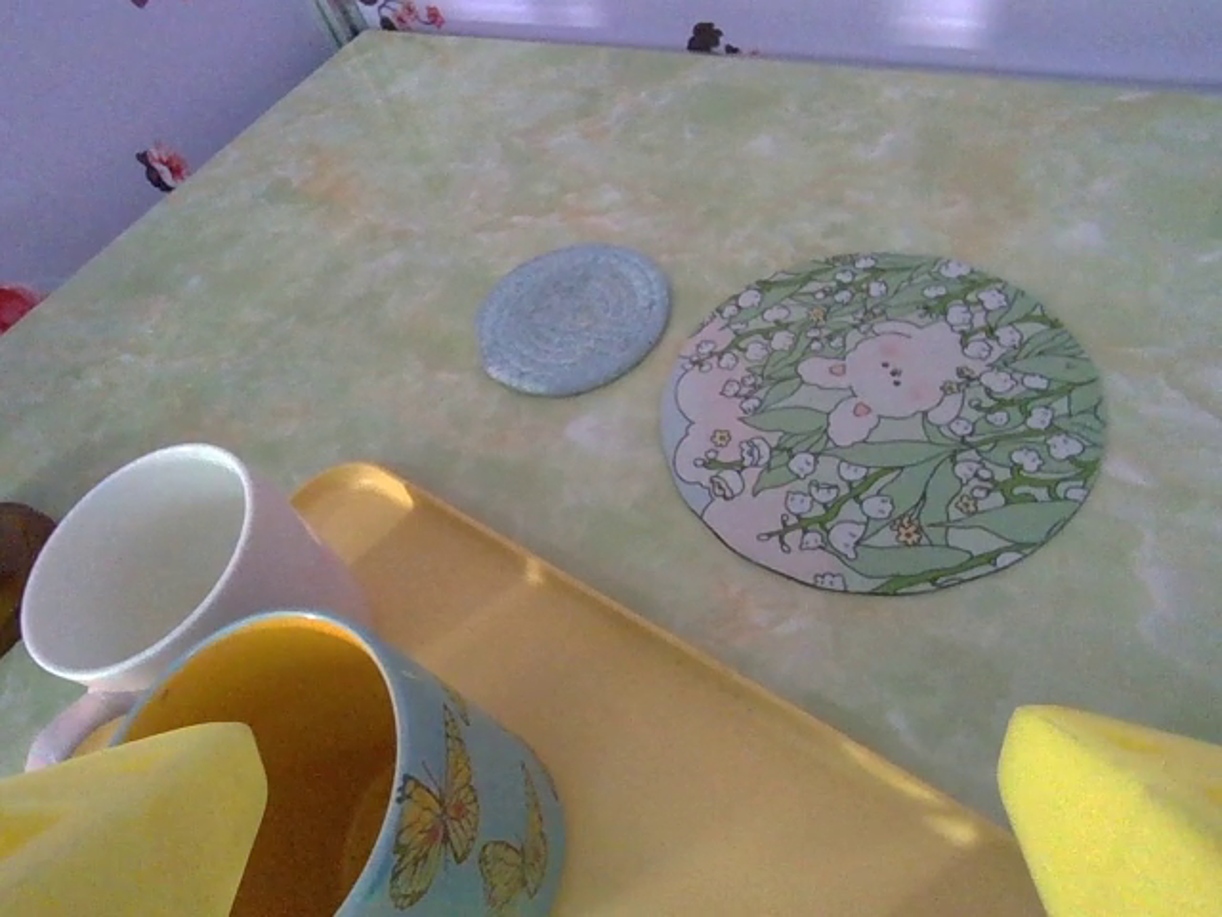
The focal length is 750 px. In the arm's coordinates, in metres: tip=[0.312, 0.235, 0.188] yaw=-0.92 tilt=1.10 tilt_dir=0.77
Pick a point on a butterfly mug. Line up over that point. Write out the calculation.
Butterfly mug: pixel (411, 814)
Spot straight below the gripper: (770, 910)
Offset right in the image ≈ -0.064 m
Offset up in the image ≈ 0.010 m
Image right, in the arm's axes = (cos(yaw), sin(yaw)) = (cos(-0.92), sin(-0.92)) = (0.606, -0.796)
Image up, in the arm's axes = (-sin(yaw), cos(yaw)) = (0.796, 0.606)
Move = offset right * image right + offset up * image up = -0.064 * (0.606, -0.796) + 0.010 * (0.796, 0.606) = (-0.031, 0.057) m
New position = tip + move = (0.312, 0.235) + (-0.031, 0.057) = (0.281, 0.292) m
Distance to move = sqrt((-0.031)^2 + 0.057^2) = 0.065 m
Already lined up (within 0.02 m)? 0.065 >= 0.02, so no
